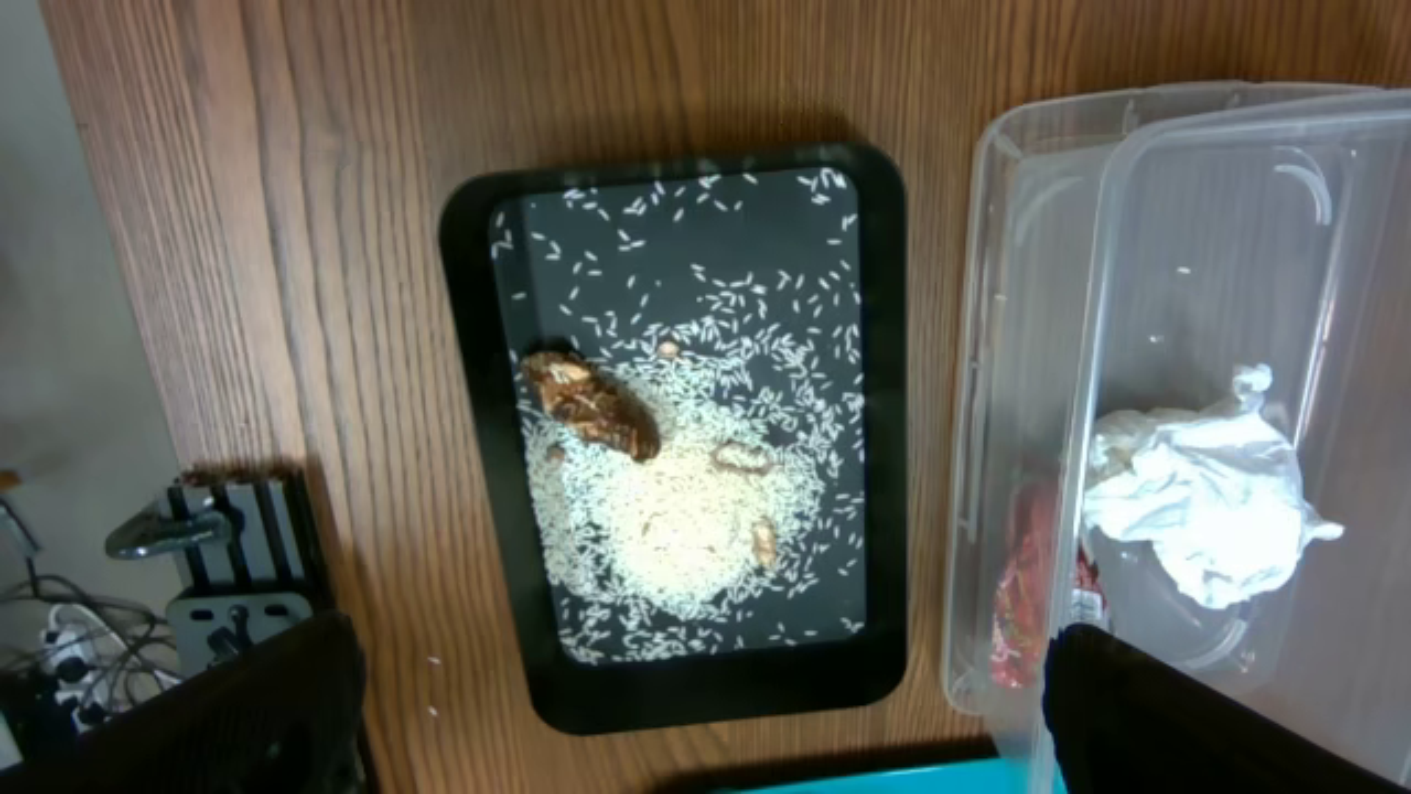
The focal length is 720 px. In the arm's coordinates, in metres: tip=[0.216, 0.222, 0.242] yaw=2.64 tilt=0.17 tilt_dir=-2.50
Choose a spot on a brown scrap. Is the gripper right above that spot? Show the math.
Brown scrap: at (589, 404)
Spot straight below the gripper: (668, 312)
Offset right in the picture ~ -0.036 m
Offset up in the picture ~ -0.040 m
Picture right, in the arm's axes = (cos(yaw), sin(yaw)) = (cos(2.64), sin(2.64)) = (-0.877, 0.481)
Picture up, in the arm's axes = (-sin(yaw), cos(yaw)) = (-0.481, -0.877)
Move = offset right * picture right + offset up * picture up = -0.036 * (-0.877, 0.481) + (-0.040) * (-0.481, -0.877) = (0.051, 0.018) m
New position = tip + move = (0.216, 0.222) + (0.051, 0.018) = (0.267, 0.240) m
Distance to move = sqrt(0.051**2 + 0.018**2) = 0.054 m
Lined up (within 0.02 m)? 0.054 >= 0.02, so no
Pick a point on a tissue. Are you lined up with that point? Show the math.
Tissue: at (1193, 473)
Spot straight below the gripper: (668, 312)
Offset right in the picture ~ 0.228 m
Offset up in the picture ~ -0.060 m
Picture right, in the arm's axes = (cos(yaw), sin(yaw)) = (cos(2.64), sin(2.64)) = (-0.877, 0.481)
Picture up, in the arm's axes = (-sin(yaw), cos(yaw)) = (-0.481, -0.877)
Move = offset right * picture right + offset up * picture up = 0.228 * (-0.877, 0.481) + (-0.060) * (-0.481, -0.877) = (-0.171, 0.162) m
New position = tip + move = (0.216, 0.222) + (-0.171, 0.162) = (0.045, 0.384) m
Distance to move = sqrt((-0.171)**2 + 0.162**2) = 0.236 m
Lined up (within 0.02 m)? 0.236 >= 0.02, so no
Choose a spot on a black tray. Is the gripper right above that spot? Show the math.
Black tray: at (830, 673)
Spot straight below the gripper: (668, 312)
Offset right in the picture ~ 0.088 m
Offset up in the picture ~ -0.199 m
Picture right, in the arm's axes = (cos(yaw), sin(yaw)) = (cos(2.64), sin(2.64)) = (-0.877, 0.481)
Picture up, in the arm's axes = (-sin(yaw), cos(yaw)) = (-0.481, -0.877)
Move = offset right * picture right + offset up * picture up = 0.088 * (-0.877, 0.481) + (-0.199) * (-0.481, -0.877) = (0.019, 0.217) m
New position = tip + move = (0.216, 0.222) + (0.019, 0.217) = (0.235, 0.439) m
Distance to move = sqrt(0.019**2 + 0.217**2) = 0.218 m
Lined up (within 0.02 m)? 0.218 >= 0.02, so no
